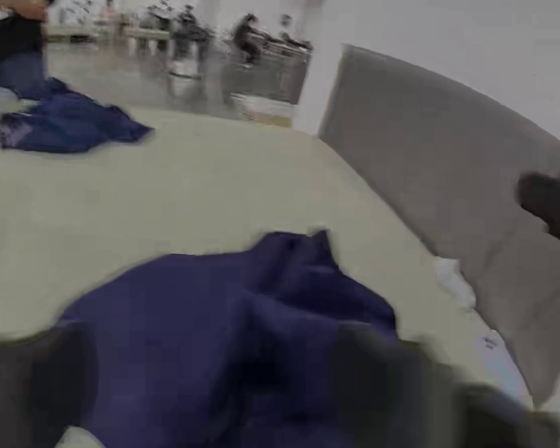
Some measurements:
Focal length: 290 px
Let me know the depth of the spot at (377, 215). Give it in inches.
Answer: About 28.1 inches
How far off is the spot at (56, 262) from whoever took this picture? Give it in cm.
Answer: About 29.4 centimeters
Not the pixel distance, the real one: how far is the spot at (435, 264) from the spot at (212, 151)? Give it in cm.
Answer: About 59.9 centimeters
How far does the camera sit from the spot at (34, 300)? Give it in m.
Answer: About 0.241 meters
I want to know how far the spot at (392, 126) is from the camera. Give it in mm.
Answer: About 772 millimeters
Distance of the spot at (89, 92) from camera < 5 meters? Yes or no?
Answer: Yes
